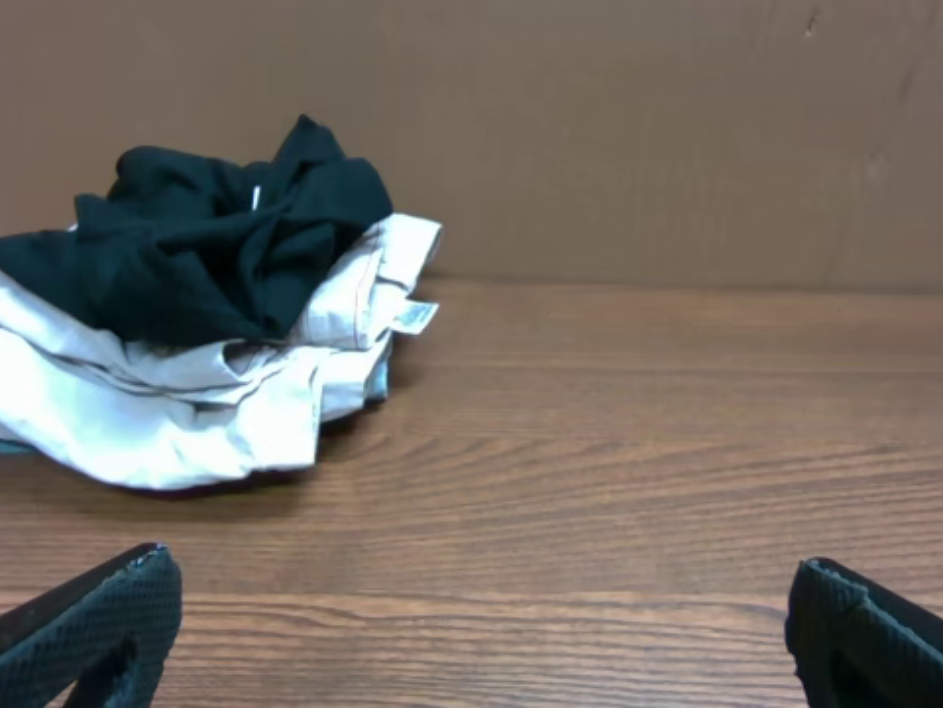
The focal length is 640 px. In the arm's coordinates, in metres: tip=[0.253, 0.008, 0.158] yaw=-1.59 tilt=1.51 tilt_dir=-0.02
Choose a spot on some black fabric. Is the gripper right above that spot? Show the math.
Black fabric: at (183, 272)
Spot straight below the gripper: below the picture
Error right in the picture ≈ -0.145 m
Error up in the picture ≈ 0.220 m
Picture right, in the arm's axes = (cos(yaw), sin(yaw)) = (cos(-1.59), sin(-1.59)) = (-0.019, -1.000)
Picture up, in the arm's axes = (-sin(yaw), cos(yaw)) = (1.000, -0.019)
Move = error right · picture right + error up · picture up = -0.145 · (-0.019, -1.000) + 0.220 · (1.000, -0.019) = (0.223, 0.141) m
New position = tip + move = (0.253, 0.008) + (0.223, 0.141) = (0.476, 0.149) m
Distance to move = √(0.223² + 0.141²) = 0.264 m
Lined up (within 0.02 m)? 0.264 ≥ 0.02, so no
